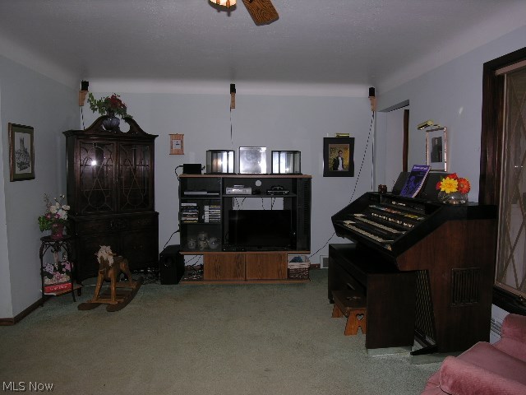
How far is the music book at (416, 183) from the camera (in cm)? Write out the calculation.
Edges: (422, 164), (407, 197)
Physical span ≈ 32.1 cm
Span in pixels = √((422 − 407)² + (197 − 164)²) = 36 px
Focal length ≈ 360 px
Depth = focal length × physical span / span in pixels = 360 × 32.1 / 36 = 321.0 cm
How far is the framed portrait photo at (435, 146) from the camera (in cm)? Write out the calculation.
Edges: (436, 126), (436, 171)
Physical span ≈ 40.5 cm
Span in pixels = 171 − 126 = 45 px
Depth = focal length × physical span / span in pixels = 360 × 40.5 / 45 = 324.0 cm
